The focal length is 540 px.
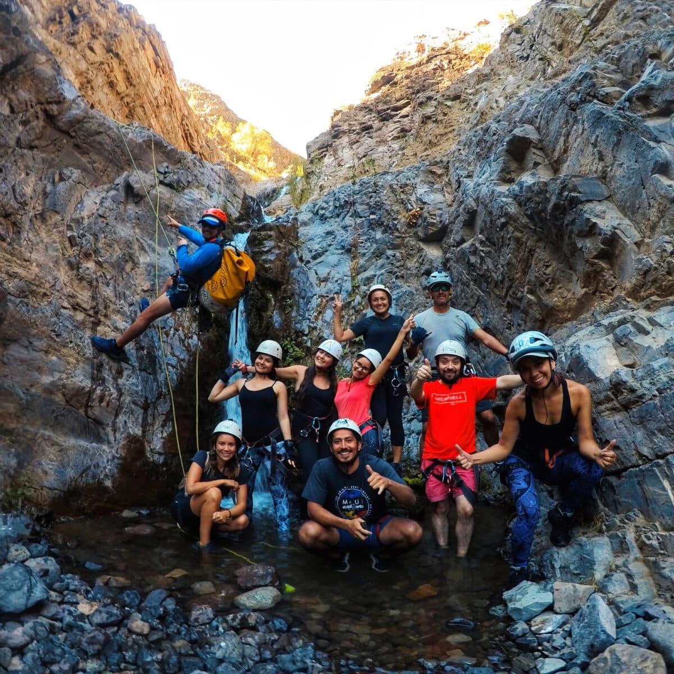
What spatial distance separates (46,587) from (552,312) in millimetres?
6544

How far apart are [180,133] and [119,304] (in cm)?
1019

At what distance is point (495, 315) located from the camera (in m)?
8.58

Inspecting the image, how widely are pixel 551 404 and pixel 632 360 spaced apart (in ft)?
3.62

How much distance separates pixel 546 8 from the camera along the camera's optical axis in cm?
1133

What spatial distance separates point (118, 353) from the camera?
770 cm

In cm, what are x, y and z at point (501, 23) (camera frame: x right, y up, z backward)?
(528, 1003, -1733)

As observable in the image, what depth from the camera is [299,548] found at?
241 inches

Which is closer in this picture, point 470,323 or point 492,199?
point 470,323

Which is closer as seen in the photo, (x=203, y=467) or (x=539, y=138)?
(x=203, y=467)

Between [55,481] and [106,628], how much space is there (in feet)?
9.60

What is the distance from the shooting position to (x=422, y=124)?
575 inches

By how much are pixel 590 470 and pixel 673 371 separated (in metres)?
1.19

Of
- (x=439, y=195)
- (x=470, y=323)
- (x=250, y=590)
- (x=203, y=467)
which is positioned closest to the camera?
(x=250, y=590)

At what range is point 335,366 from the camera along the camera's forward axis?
6.89 m

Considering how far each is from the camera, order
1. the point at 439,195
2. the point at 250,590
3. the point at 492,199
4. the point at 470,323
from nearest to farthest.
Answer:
the point at 250,590
the point at 470,323
the point at 492,199
the point at 439,195

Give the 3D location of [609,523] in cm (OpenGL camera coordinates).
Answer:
(246, -168, -488)

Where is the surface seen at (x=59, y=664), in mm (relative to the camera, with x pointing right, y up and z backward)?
(-1792, -2119, -3498)

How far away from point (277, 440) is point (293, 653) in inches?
119

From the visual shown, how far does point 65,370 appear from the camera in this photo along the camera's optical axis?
281 inches

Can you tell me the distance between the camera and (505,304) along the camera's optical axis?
8.35 m

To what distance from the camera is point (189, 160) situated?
11562 millimetres

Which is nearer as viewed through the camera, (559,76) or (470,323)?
(470,323)
